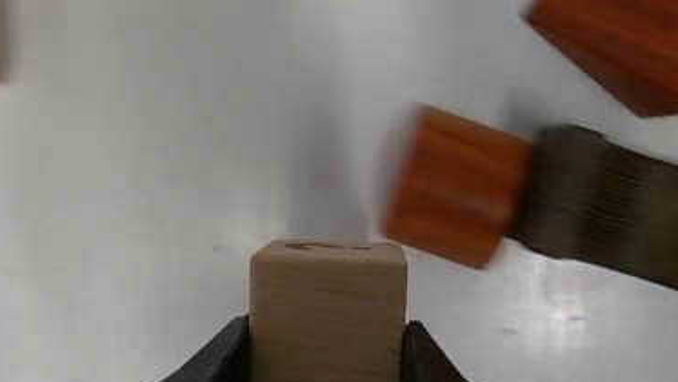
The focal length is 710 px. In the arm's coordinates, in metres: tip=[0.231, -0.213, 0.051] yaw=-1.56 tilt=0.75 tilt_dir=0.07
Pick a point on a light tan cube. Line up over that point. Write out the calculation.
Light tan cube: at (328, 306)
Spot straight below the gripper: (327, 336)
Gap right in the image ≈ 0.002 m
Gap up in the image ≈ 0.010 m
Image right, in the arm's axes = (cos(yaw), sin(yaw)) = (cos(-1.56), sin(-1.56)) = (0.011, -1.000)
Image up, in the arm's axes = (-sin(yaw), cos(yaw)) = (1.000, 0.011)
Move = gap right × image right + gap up × image up = 0.002 × (0.011, -1.000) + 0.010 × (1.000, 0.011) = (0.010, -0.002) m
Target = tip + move = (0.231, -0.213) + (0.010, -0.002) = (0.241, -0.215) m
Distance to move = √(0.010² + (-0.002)²) = 0.010 m
Already lined up (within 0.02 m)? 0.010 < 0.02, so yes
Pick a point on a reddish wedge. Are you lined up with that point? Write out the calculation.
Reddish wedge: at (664, 17)
Spot straight below the gripper: (327, 336)
Gap right in the image ≈ 0.073 m
Gap up in the image ≈ 0.068 m
Image right, in the arm's axes = (cos(yaw), sin(yaw)) = (cos(-1.56), sin(-1.56)) = (0.011, -1.000)
Image up, in the arm's axes = (-sin(yaw), cos(yaw)) = (1.000, 0.011)
Move = gap right × image right + gap up × image up = 0.073 × (0.011, -1.000) + 0.068 × (1.000, 0.011) = (0.069, -0.072) m
Target = tip + move = (0.231, -0.213) + (0.069, -0.072) = (0.300, -0.285) m
Distance to move = √(0.069² + (-0.072)²) = 0.100 m
Lined up (within 0.02 m)? 0.100 ≥ 0.02, so no
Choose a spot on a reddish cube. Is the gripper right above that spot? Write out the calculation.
Reddish cube: at (458, 186)
Spot straight below the gripper: (327, 336)
Gap right in the image ≈ 0.028 m
Gap up in the image ≈ 0.031 m
Image right, in the arm's axes = (cos(yaw), sin(yaw)) = (cos(-1.56), sin(-1.56)) = (0.011, -1.000)
Image up, in the arm's axes = (-sin(yaw), cos(yaw)) = (1.000, 0.011)
Move = gap right × image right + gap up × image up = 0.028 × (0.011, -1.000) + 0.031 × (1.000, 0.011) = (0.031, -0.028) m
Target = tip + move = (0.231, -0.213) + (0.031, -0.028) = (0.262, -0.241) m
Distance to move = √(0.031² + (-0.028)²) = 0.042 m
Lined up (within 0.02 m)? 0.042 ≥ 0.02, so no
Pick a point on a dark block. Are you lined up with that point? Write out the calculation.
Dark block: at (668, 244)
Spot straight below the gripper: (327, 336)
Gap right in the image ≈ 0.078 m
Gap up in the image ≈ 0.017 m
Image right, in the arm's axes = (cos(yaw), sin(yaw)) = (cos(-1.56), sin(-1.56)) = (0.011, -1.000)
Image up, in the arm's axes = (-sin(yaw), cos(yaw)) = (1.000, 0.011)
Move = gap right × image right + gap up × image up = 0.078 × (0.011, -1.000) + 0.017 × (1.000, 0.011) = (0.018, -0.078) m
Target = tip + move = (0.231, -0.213) + (0.018, -0.078) = (0.249, -0.291) m
Distance to move = √(0.018² + (-0.078)²) = 0.080 m
Lined up (within 0.02 m)? 0.080 ≥ 0.02, so no
